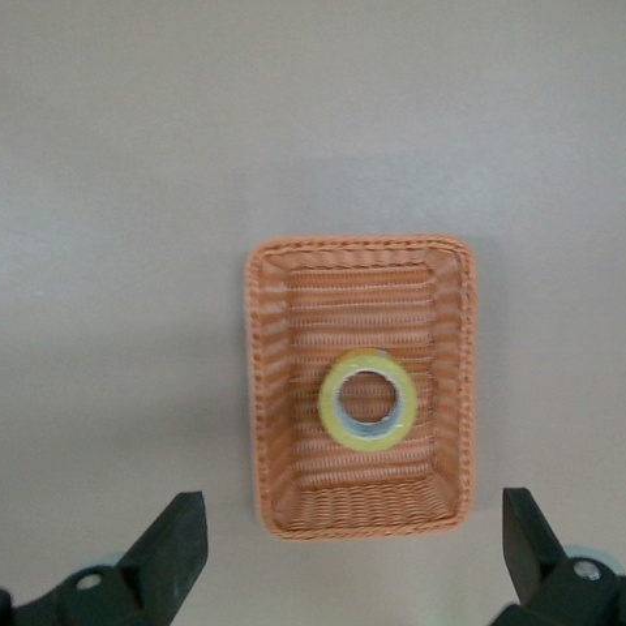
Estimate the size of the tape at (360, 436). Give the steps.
Physical size ≈ 11.7 cm
Opposite edges: (332, 367), (403, 438)
Size in pixels = √((403 - 332)² + (438 - 367)²) = 100 px
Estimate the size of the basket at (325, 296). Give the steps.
Physical size ≈ 33.1 cm
Opposite edges: (359, 238), (365, 536)
Size in pixels = √((365 - 359)² + (536 - 238)²) = 298 px
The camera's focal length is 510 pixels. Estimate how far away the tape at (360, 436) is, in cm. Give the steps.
Distance = focal length × physical size / size in pixels = 510 × 11.7 / 100 = 59.7 cm
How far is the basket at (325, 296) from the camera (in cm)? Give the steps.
Distance = focal length × physical size / size in pixels = 510 × 33.1 / 298 = 56.6 cm
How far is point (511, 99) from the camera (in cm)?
57.7
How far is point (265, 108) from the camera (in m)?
0.563
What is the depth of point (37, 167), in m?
0.558
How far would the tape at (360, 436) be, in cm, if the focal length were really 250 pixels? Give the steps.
Distance = focal length × physical size / size in pixels = 250 × 11.7 / 100 = 29.2 cm
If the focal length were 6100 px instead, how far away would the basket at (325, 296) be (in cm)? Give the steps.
Distance = focal length × physical size / size in pixels = 6100 × 33.1 / 298 = 677.6 cm
